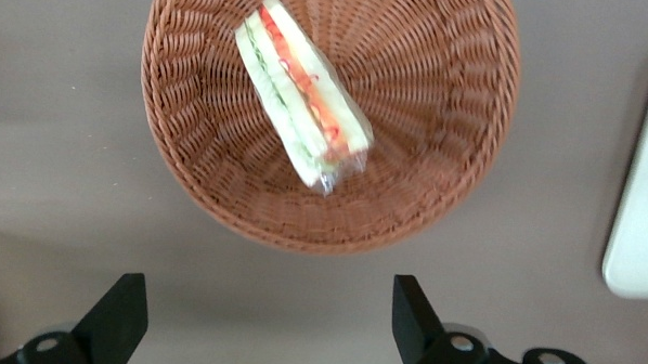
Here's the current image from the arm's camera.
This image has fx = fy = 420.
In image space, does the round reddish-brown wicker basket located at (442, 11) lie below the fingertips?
no
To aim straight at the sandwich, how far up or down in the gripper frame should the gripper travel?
68 mm up
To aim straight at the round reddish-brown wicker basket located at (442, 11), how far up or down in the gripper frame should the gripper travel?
131 mm up
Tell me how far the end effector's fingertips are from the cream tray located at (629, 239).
434 mm
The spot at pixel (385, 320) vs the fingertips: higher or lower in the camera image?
lower
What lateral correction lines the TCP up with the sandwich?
11 mm to the right
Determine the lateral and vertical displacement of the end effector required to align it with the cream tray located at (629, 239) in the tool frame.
345 mm to the right, 86 mm down
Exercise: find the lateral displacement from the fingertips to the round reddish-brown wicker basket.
127 mm to the right
